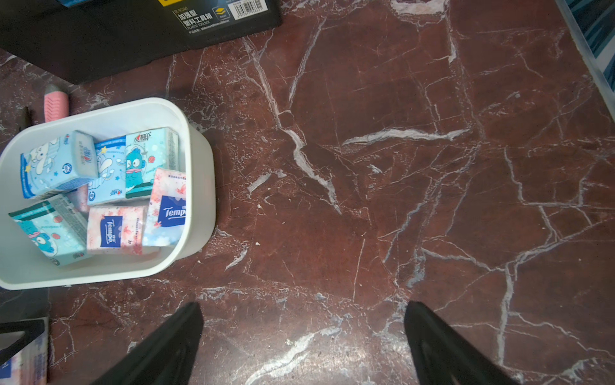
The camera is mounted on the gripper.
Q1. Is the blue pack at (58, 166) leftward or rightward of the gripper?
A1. Looks like left.

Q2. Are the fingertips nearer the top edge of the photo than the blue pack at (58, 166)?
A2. No.

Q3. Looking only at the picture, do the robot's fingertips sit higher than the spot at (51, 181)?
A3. No.

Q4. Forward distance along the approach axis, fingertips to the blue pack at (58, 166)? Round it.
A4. 6 inches in the pointing direction.

